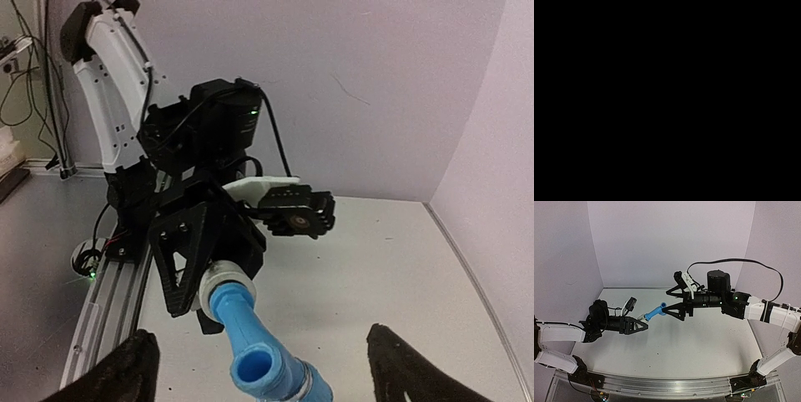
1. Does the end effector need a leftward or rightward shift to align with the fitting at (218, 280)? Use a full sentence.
With the gripper as reference, the fitting at (218, 280) sits to the left.
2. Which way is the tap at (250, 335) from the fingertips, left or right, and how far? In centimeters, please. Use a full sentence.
The left/right gap between the gripper fingers and the tap at (250, 335) measures 0.7 cm to the left.
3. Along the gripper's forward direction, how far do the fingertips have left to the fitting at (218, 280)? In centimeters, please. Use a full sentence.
To be level with the fitting at (218, 280), the gripper must still advance 7.3 cm.
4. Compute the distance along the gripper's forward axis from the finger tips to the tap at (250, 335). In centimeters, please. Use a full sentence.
Moving straight along its axis, the tool tip reaches the level of the tap at (250, 335) after 2.0 cm.
